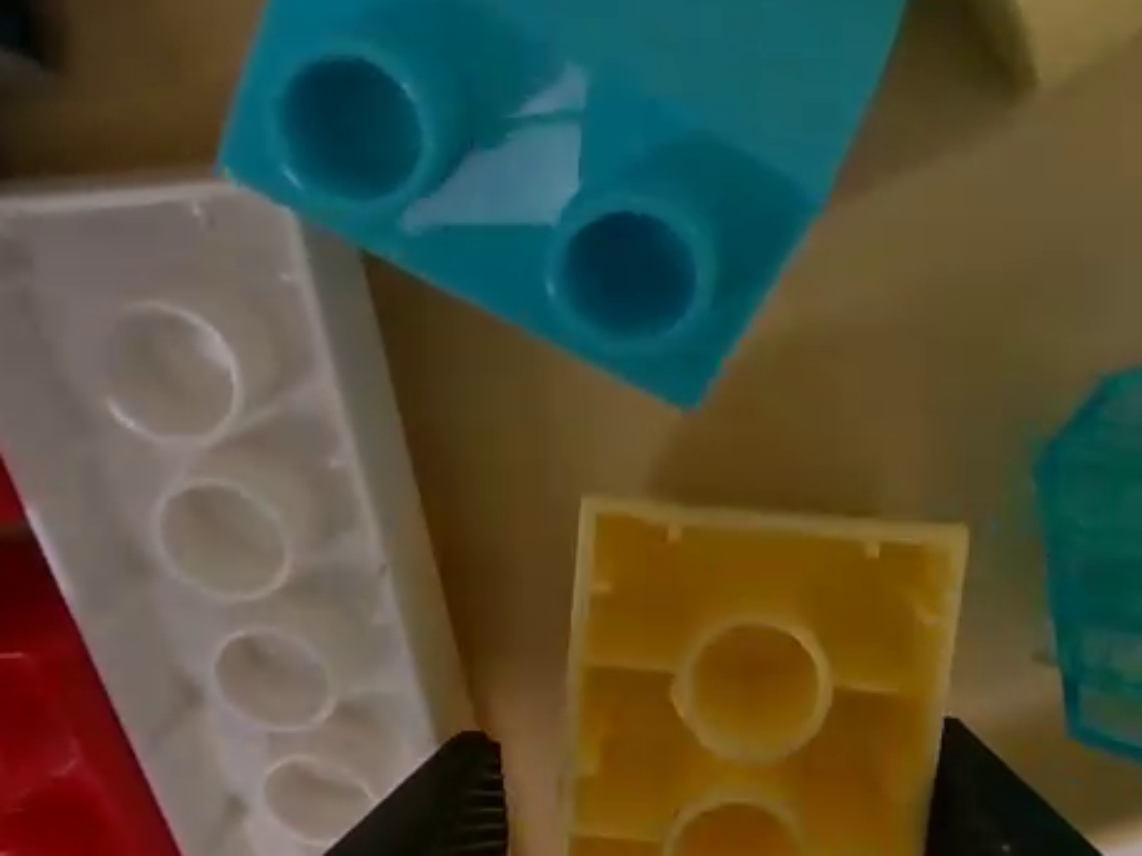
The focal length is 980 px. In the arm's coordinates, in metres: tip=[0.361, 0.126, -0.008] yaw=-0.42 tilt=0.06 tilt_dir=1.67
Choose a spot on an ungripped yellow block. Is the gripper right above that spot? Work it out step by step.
Ungripped yellow block: pixel (742, 782)
Where the gripper would land: (707, 782)
Error right in the picture: about 0.004 m
Error up in the picture: about 0.011 m
Picture right, in the arm's axes = (cos(yaw), sin(yaw)) = (cos(-0.42), sin(-0.42)) = (0.913, -0.408)
Picture up, in the arm's axes = (-sin(yaw), cos(yaw)) = (0.408, 0.913)
Move = error right * picture right + error up * picture up = 0.004 * (0.913, -0.408) + 0.011 * (0.408, 0.913) = (0.008, 0.008) m
Goal = tip + move = (0.361, 0.126) + (0.008, 0.008) = (0.369, 0.134) m
Distance to move = sqrt(0.008^2 + 0.008^2) = 0.011 m
Lined up (within 0.02 m)? 0.011 < 0.02, so yes
